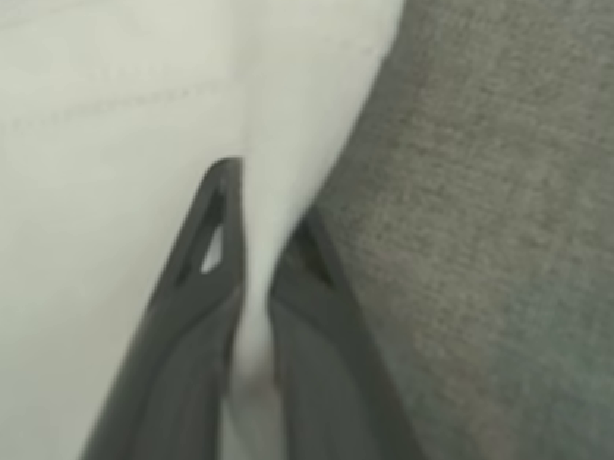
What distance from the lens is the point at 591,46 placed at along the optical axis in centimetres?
10.1

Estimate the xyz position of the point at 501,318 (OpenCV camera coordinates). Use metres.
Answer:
(0.024, 0.011, 0.098)

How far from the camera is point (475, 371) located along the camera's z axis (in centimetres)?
9.8

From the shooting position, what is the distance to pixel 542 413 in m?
0.096

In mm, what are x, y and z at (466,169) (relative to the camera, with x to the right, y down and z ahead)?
(21, -8, 101)

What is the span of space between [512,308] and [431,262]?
11 mm

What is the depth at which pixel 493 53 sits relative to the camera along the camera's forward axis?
4.07 inches

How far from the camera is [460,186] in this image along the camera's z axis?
0.101 meters

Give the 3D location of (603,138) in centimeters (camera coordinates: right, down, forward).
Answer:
(3.9, -1.2, 9.9)

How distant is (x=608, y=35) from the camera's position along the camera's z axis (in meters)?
0.101

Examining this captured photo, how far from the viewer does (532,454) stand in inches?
3.76

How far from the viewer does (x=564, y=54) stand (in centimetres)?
10.2

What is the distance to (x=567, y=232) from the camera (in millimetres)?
98
